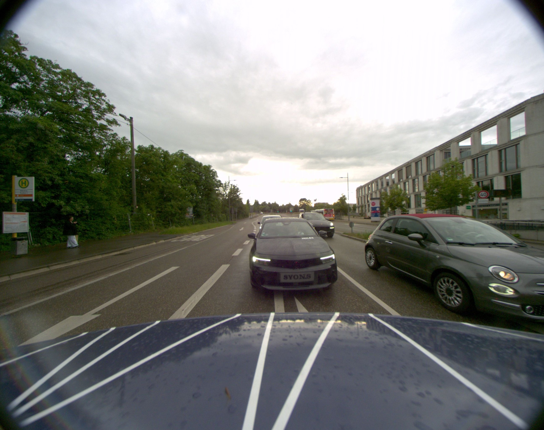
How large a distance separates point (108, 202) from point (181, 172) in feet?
60.3

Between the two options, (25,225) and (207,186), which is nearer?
(25,225)

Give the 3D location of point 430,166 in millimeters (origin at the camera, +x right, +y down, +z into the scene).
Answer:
(35293, -11308, 42945)

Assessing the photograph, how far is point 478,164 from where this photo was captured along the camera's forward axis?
1231 inches

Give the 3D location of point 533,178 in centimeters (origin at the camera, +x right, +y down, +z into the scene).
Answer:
(3215, -475, 2356)

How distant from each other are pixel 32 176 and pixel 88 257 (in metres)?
5.75

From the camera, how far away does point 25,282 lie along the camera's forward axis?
5787 mm

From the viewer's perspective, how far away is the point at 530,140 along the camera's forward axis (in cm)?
2377

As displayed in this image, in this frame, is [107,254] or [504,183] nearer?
[107,254]

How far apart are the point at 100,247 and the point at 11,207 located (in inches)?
159

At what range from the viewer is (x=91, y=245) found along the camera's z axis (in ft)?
38.1

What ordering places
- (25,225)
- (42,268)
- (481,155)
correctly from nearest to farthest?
(42,268)
(25,225)
(481,155)

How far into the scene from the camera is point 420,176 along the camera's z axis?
149 ft

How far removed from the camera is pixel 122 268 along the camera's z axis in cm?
693

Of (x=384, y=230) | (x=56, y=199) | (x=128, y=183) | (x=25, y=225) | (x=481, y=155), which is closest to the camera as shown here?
(x=384, y=230)

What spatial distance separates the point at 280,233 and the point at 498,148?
39.9m

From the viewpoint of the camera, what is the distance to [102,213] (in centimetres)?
1447

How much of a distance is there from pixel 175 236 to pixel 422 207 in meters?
52.2

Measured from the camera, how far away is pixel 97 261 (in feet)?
27.4

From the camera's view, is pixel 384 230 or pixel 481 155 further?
pixel 481 155

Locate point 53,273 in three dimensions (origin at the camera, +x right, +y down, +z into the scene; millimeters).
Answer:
(-7722, 1982, 6717)

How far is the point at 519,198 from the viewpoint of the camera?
25.0 metres

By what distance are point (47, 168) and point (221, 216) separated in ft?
127
